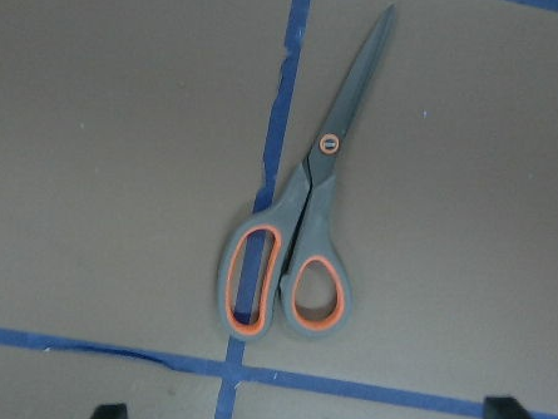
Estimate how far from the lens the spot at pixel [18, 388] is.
33.5 centimetres
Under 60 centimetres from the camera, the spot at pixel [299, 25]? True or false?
true
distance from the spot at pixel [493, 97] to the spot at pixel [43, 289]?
27.6 centimetres
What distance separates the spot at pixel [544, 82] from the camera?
33.1 centimetres
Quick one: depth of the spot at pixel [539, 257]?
34.7 centimetres
